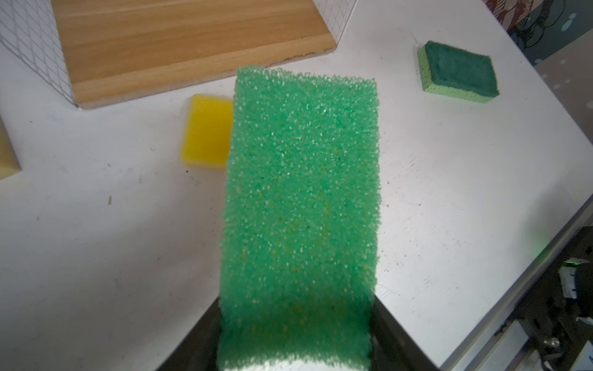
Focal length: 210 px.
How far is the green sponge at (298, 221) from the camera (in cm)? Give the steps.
Physical span ~ 6.2 cm
Endpoints: (223, 217), (378, 226)
Span in pixels = sqrt((378 - 223)**2 + (226 - 217)**2) = 155 px
Distance = focal length * physical span / span in pixels = 210 * 6.2 / 155 = 8.4 cm
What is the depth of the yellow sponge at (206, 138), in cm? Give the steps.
Physical span ~ 7.0 cm
Endpoints: (202, 166), (213, 96)
Span in pixels = sqrt((213 - 202)**2 + (166 - 96)**2) = 71 px
Distance = focal length * physical span / span in pixels = 210 * 7.0 / 71 = 20.7 cm
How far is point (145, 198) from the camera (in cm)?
19.6
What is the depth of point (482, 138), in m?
0.310
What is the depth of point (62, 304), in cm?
16.4
